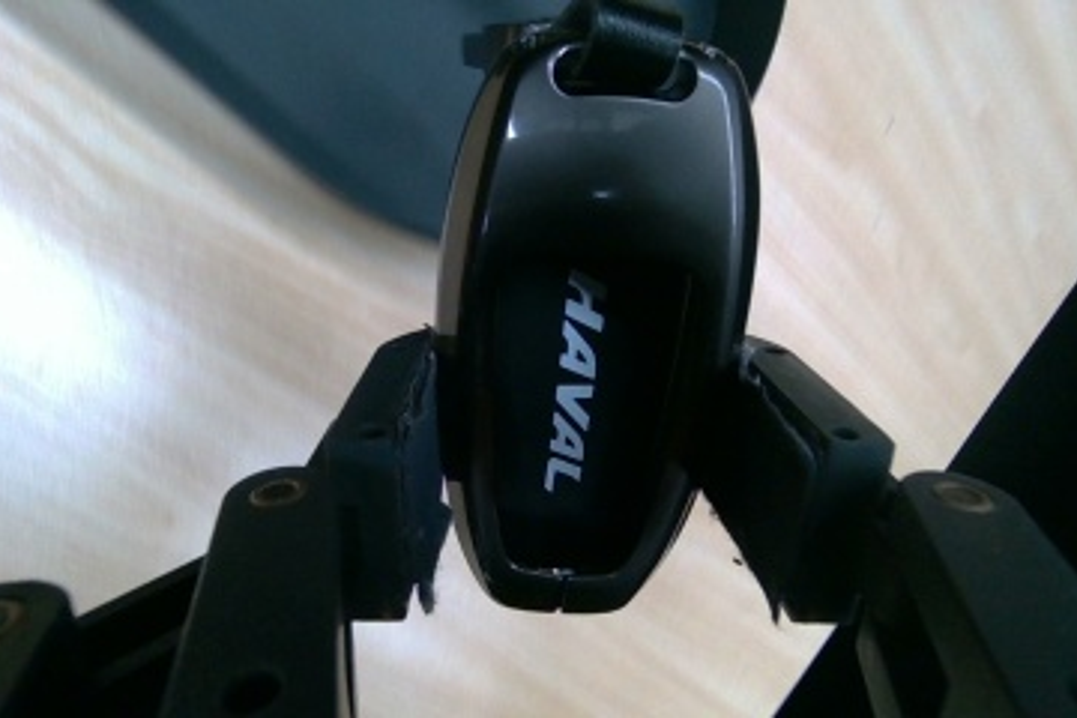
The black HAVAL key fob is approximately 37 mm in width.
